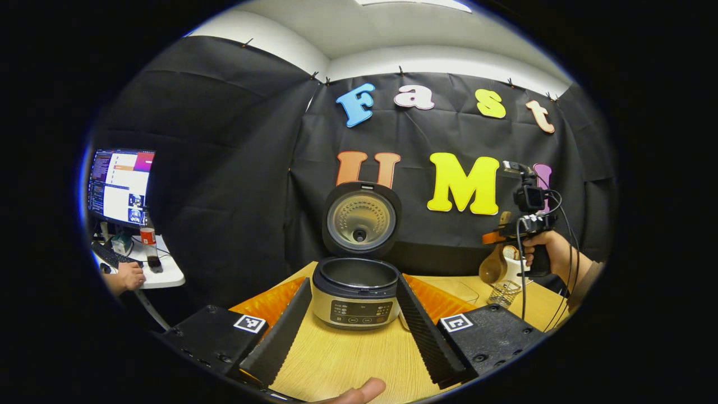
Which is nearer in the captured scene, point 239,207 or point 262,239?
point 239,207

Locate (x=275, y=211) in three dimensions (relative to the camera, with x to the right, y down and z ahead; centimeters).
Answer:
(-44.3, 5.2, 88.0)

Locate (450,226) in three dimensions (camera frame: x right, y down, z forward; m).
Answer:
(0.394, 0.115, 0.682)

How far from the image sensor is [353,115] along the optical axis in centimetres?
88.5

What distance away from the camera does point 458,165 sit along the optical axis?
0.676 meters

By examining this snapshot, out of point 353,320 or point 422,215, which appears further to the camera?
point 422,215

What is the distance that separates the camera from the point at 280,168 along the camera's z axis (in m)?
0.893

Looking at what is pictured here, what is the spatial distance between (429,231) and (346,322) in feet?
1.830

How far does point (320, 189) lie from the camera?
0.861 m

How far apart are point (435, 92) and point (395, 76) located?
0.296m

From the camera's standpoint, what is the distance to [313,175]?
0.882m

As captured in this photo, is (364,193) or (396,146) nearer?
(364,193)

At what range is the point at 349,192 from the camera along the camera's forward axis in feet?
1.517

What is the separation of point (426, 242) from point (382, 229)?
0.329 m

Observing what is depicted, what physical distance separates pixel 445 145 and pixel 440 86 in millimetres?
454

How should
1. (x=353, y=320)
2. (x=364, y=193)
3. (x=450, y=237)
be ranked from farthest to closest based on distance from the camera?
1. (x=450, y=237)
2. (x=364, y=193)
3. (x=353, y=320)

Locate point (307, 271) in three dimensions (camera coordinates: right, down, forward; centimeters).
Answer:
(-21.0, 32.0, 66.7)

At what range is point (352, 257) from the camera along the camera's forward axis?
0.482 metres

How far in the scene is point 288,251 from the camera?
0.903m

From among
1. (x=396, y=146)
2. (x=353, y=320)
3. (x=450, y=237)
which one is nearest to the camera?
(x=353, y=320)

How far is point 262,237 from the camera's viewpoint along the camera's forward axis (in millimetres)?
819

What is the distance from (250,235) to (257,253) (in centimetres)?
12.2

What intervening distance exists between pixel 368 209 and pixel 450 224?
41.9 cm
